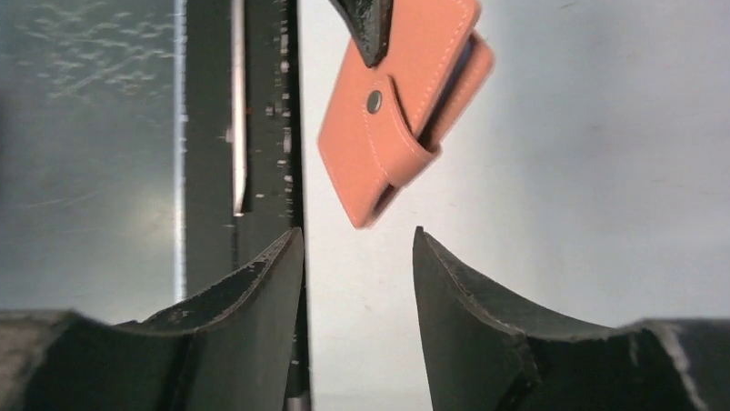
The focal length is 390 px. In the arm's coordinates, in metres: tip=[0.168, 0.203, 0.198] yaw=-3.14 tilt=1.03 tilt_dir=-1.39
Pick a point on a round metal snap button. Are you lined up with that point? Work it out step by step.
Round metal snap button: pixel (375, 101)
Spot straight below the gripper: (422, 238)
Gap right in the picture: about 0.005 m (measured parallel to the ground, though from here the point appears left of the landing spot)
Gap up in the picture: about 0.057 m
Picture right, in the arm's axes = (cos(yaw), sin(yaw)) = (cos(-3.14), sin(-3.14)) = (-1.000, -0.002)
Picture up, in the arm's axes = (-sin(yaw), cos(yaw)) = (0.002, -1.000)
Move = gap right * picture right + gap up * picture up = 0.005 * (-1.000, -0.002) + 0.057 * (0.002, -1.000) = (-0.005, -0.057) m
Goal = tip + move = (0.168, 0.203) + (-0.005, -0.057) = (0.163, 0.146) m
Length of the move = sqrt((-0.005)^2 + (-0.057)^2) = 0.057 m
Lined up (within 0.02 m)? 0.057 >= 0.02, so no
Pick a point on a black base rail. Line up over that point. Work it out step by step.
Black base rail: pixel (245, 113)
Spot straight below the gripper: (422, 238)
Gap right in the picture: about -0.174 m
Gap up in the picture: about 0.124 m
Picture right, in the arm's axes = (cos(yaw), sin(yaw)) = (cos(-3.14), sin(-3.14)) = (-1.000, -0.002)
Picture up, in the arm's axes = (-sin(yaw), cos(yaw)) = (0.002, -1.000)
Move = gap right * picture right + gap up * picture up = -0.174 * (-1.000, -0.002) + 0.124 * (0.002, -1.000) = (0.174, -0.124) m
Goal = tip + move = (0.168, 0.203) + (0.174, -0.124) = (0.342, 0.079) m
Length of the move = sqrt(0.174^2 + (-0.124)^2) = 0.214 m
Lined up already (within 0.02 m)? 0.214 >= 0.02, so no
